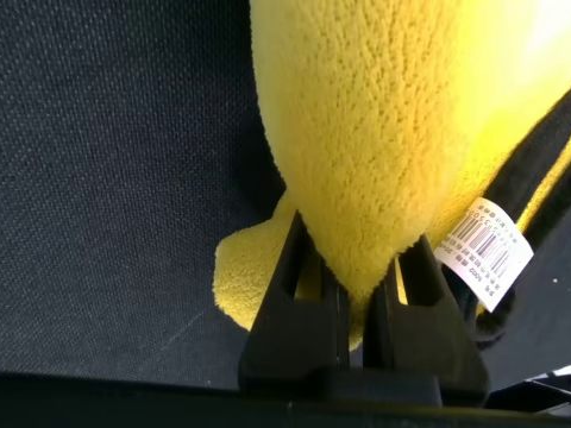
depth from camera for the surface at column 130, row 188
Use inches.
5.2 inches
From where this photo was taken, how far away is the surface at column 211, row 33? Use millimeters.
115 millimeters
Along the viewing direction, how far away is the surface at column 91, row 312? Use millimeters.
155 millimeters
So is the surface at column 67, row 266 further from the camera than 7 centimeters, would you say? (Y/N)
Y
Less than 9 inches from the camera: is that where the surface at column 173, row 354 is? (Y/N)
Y
